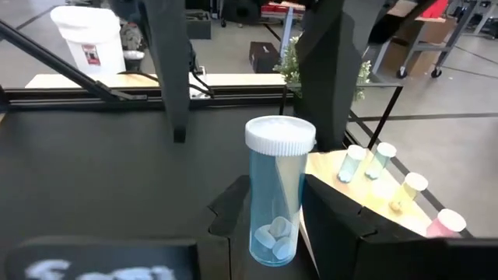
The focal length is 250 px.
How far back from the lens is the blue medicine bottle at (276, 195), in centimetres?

Estimated at 9.8 cm.

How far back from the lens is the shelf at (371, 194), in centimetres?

Estimated at 39.1 cm.

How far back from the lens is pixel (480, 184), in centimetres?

Estimated at 175.0 cm.

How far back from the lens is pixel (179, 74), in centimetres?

Estimated at 8.3 cm.

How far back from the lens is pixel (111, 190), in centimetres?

Estimated at 40.0 cm.

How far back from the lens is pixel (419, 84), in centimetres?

Estimated at 299.8 cm.

